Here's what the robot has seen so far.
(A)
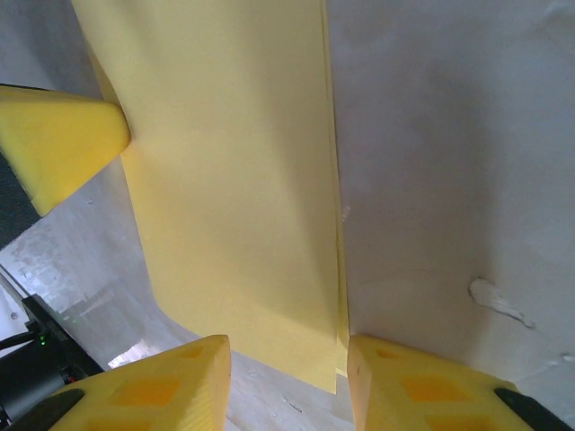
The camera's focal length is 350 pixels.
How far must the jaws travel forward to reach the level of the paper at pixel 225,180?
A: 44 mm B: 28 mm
B: 28 mm
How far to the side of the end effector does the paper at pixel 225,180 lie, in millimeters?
left: 18 mm
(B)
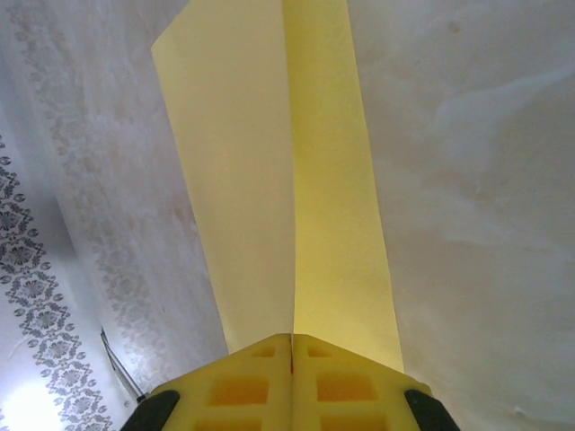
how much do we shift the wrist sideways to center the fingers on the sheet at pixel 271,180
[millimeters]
left: 5 mm
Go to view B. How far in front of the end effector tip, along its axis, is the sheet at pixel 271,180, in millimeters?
19 mm
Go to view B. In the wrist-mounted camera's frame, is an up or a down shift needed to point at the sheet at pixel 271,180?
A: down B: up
B: up
